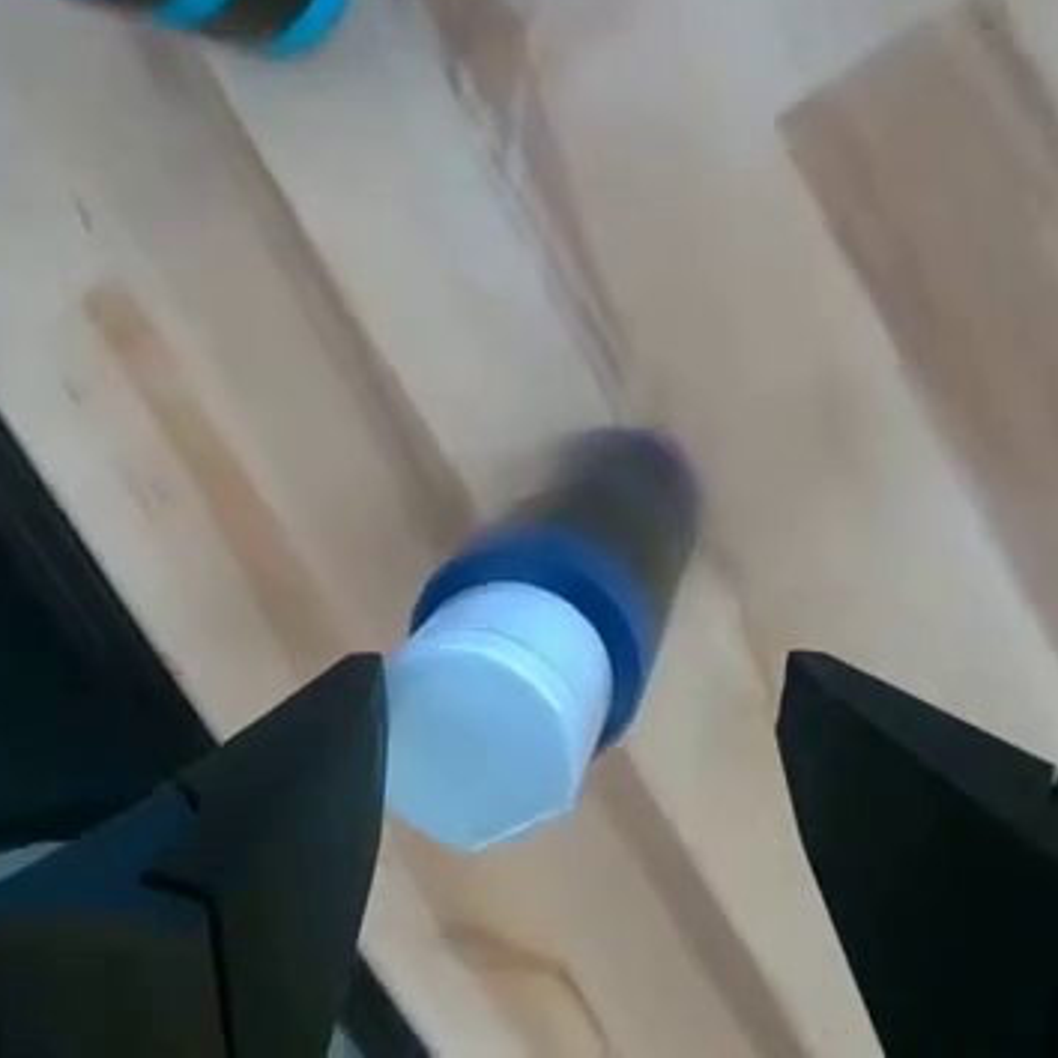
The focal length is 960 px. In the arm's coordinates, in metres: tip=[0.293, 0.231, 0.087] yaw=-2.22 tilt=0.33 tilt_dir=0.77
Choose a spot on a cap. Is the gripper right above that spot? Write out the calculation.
Cap: at (494, 709)
Spot straight below the gripper: (606, 667)
Offset right in the image ≈ -0.011 m
Offset up in the image ≈ -0.002 m
Image right, in the arm's axes = (cos(yaw), sin(yaw)) = (cos(-2.22), sin(-2.22)) = (-0.605, -0.797)
Image up, in the arm's axes = (-sin(yaw), cos(yaw)) = (0.797, -0.605)
Move = offset right × image right + offset up × image up = -0.011 × (-0.605, -0.797) + (-0.002) × (0.797, -0.605) = (0.005, 0.010) m
Target = tip + move = (0.293, 0.231) + (0.005, 0.010) = (0.298, 0.241) m
Distance to move = √(0.005² + 0.010²) = 0.011 m
Lined up (within 0.02 m)? 0.011 < 0.02, so yes
